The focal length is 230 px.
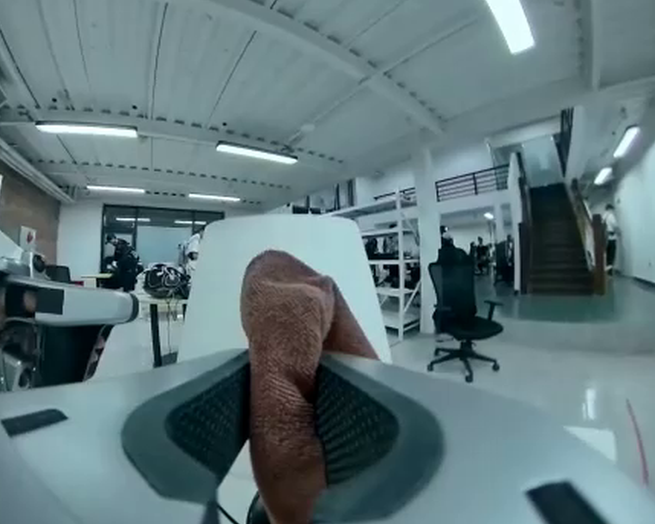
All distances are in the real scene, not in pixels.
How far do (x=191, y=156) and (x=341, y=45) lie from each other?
9.847ft

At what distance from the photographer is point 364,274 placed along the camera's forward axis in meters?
0.180

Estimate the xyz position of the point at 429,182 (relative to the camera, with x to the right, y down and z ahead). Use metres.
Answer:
(1.428, -1.055, 3.003)

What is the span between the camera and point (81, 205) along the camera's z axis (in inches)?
122.69

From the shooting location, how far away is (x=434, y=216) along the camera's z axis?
299.8 centimetres

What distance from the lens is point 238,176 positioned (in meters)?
4.344

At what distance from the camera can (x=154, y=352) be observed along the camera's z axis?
1819 mm

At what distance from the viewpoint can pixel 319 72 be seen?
5.982 ft

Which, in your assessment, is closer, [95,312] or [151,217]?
[95,312]

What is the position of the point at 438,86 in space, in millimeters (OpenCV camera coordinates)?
(1282, -1833, 2025)

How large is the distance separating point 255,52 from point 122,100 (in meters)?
1.663

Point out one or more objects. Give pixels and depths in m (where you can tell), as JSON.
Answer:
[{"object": "shade", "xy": [223, 274], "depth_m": 0.149}, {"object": "cloth", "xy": [286, 358]}, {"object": "office chair", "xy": [464, 303], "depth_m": 2.168}]

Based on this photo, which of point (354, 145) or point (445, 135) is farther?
point (354, 145)

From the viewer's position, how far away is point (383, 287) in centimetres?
328.2

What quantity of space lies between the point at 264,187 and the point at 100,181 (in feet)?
11.704

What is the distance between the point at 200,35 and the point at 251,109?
1128 millimetres

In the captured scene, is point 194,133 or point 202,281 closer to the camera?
point 202,281

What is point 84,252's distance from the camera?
3271mm
